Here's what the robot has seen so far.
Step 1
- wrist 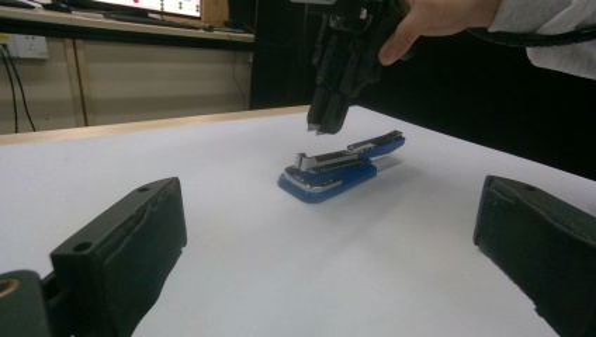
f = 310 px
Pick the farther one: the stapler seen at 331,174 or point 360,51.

The stapler seen at 331,174

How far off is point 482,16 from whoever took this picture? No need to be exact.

26 centimeters

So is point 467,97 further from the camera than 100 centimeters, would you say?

No

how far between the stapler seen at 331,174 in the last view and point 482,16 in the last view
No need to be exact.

20 centimeters

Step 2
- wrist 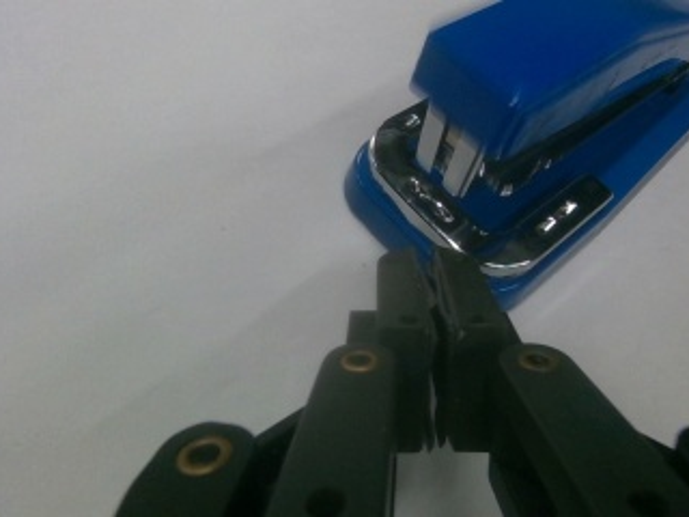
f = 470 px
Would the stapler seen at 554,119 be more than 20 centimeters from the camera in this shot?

No

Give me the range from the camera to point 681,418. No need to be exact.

10 centimeters

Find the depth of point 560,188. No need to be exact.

12 centimeters

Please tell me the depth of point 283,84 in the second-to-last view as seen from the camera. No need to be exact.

146 centimeters

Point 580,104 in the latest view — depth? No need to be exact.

9 centimeters

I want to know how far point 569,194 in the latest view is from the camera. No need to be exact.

11 centimeters

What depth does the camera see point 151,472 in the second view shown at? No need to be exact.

5 centimeters

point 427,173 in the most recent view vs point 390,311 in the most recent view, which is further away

Point 427,173 in the most recent view

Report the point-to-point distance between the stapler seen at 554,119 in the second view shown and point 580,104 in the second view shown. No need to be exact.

1 centimeter

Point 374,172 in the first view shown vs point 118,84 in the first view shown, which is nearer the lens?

Point 374,172 in the first view shown

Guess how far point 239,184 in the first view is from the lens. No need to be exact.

32 centimeters

